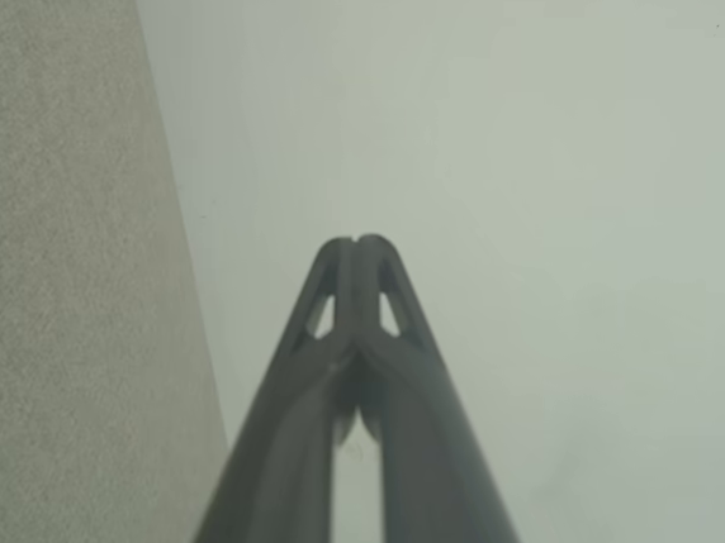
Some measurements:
Question: For this image, determine the depth of point (162,322).
Answer: About 0.369 m

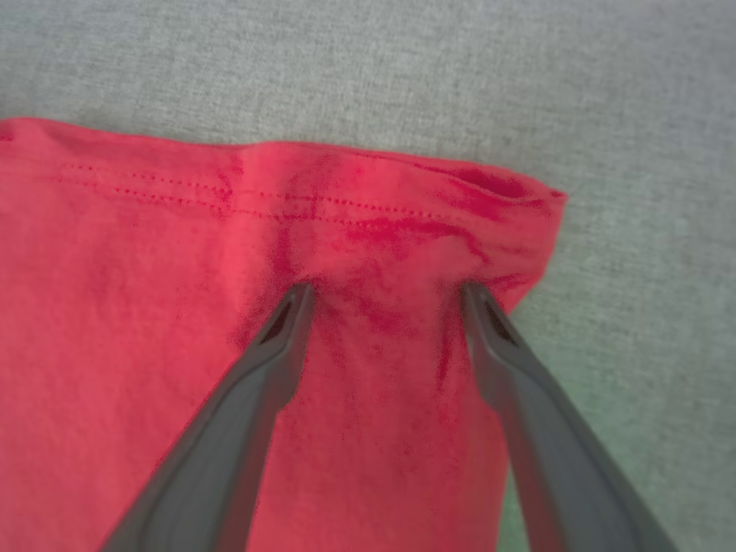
Question: For this image, determine the depth of point (439,124).
Answer: About 0.120 m

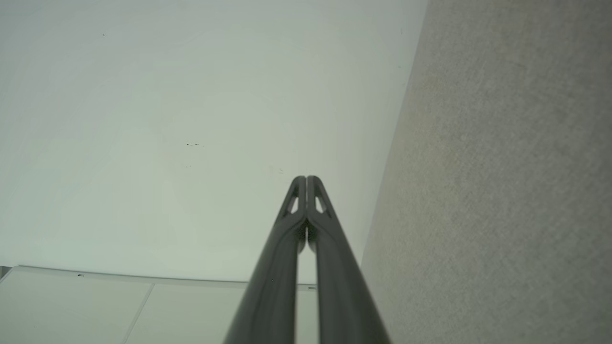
Question: For this image, determine the depth of point (286,45).
Answer: About 0.501 m

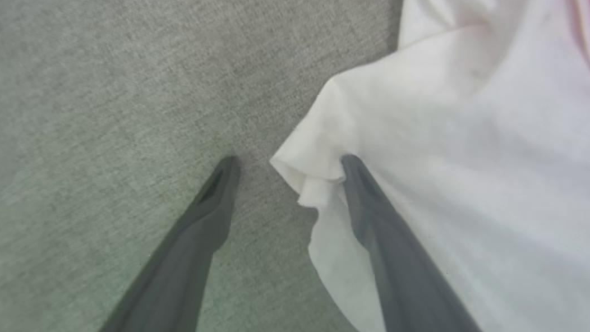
Question: For this image, determine the depth of point (80,246).
Answer: About 0.095 m

